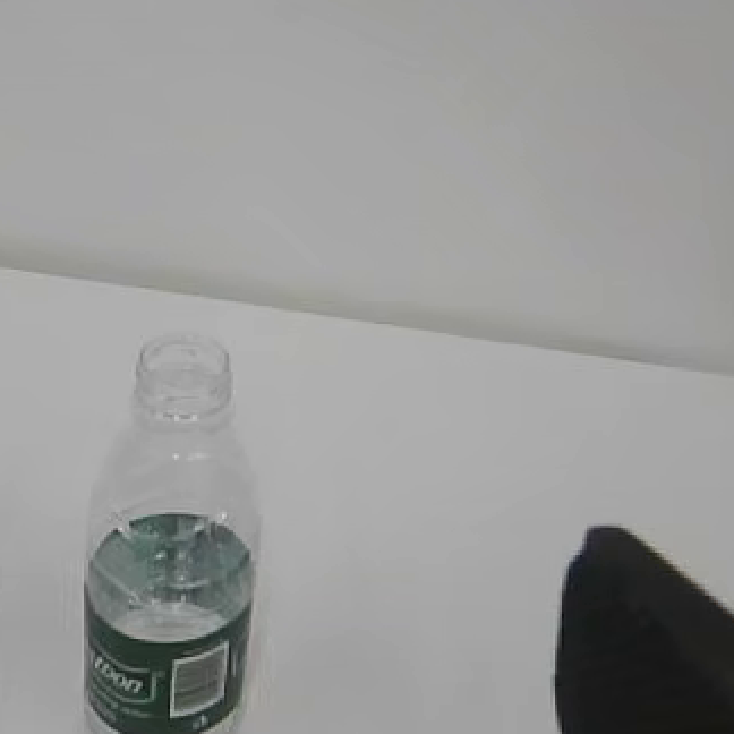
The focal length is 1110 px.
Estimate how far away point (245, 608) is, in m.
0.387
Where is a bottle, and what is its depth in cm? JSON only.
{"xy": [175, 513], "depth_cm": 35.6}
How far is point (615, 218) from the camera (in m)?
0.648
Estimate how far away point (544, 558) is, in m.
0.531
